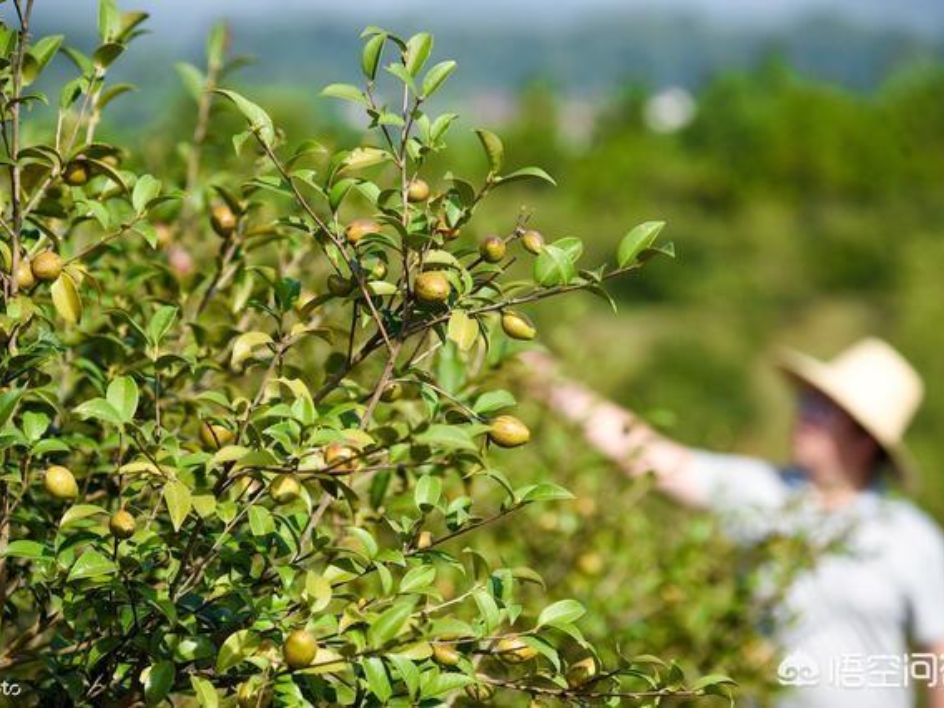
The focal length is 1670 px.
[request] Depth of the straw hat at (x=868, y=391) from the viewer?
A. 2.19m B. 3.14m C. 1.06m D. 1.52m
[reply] B
